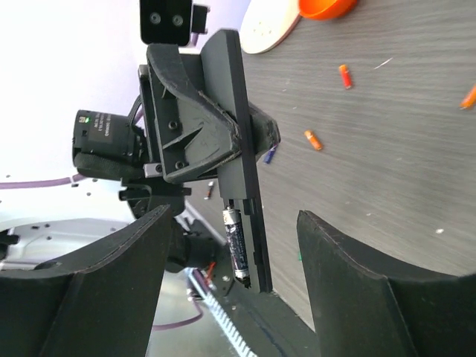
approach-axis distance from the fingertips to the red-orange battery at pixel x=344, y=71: 329 mm.
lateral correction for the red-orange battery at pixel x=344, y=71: Right.
